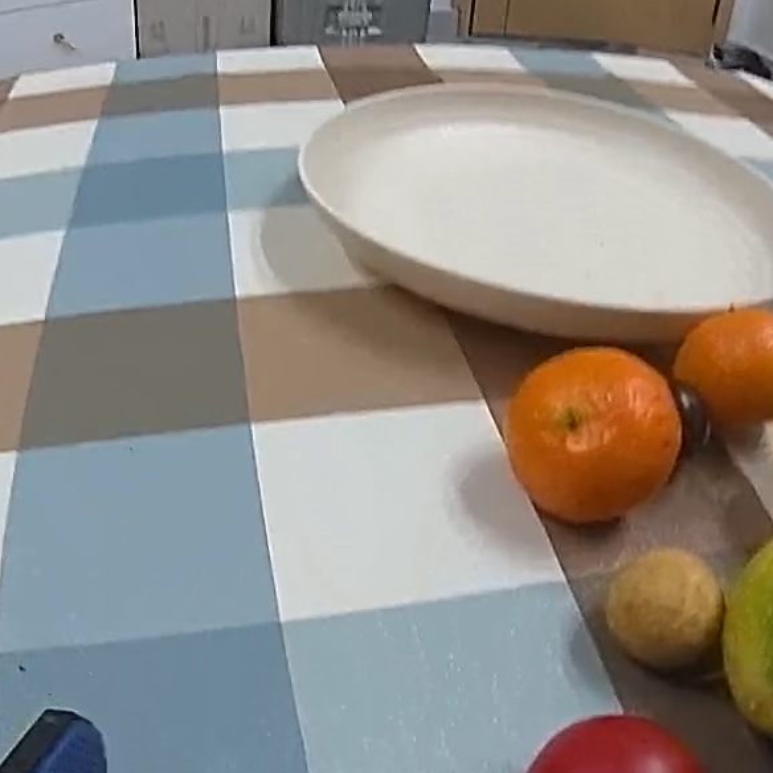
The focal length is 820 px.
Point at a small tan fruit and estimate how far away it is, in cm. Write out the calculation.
Pixel: (667, 596)
Opposite edges: (652, 667), (677, 549)
Size in the image = √((677 − 652)² + (667 − 549)²) = 121 px
Physical size ≈ 2.6 cm
Depth = focal length × physical size ÷ size in the image = 820 × 2.6 ÷ 121 = 17.6 cm
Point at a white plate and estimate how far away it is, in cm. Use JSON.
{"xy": [527, 208], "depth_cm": 33.5}
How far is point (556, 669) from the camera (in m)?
0.181
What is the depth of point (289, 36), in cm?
171.3
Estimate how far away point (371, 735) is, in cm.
16.4
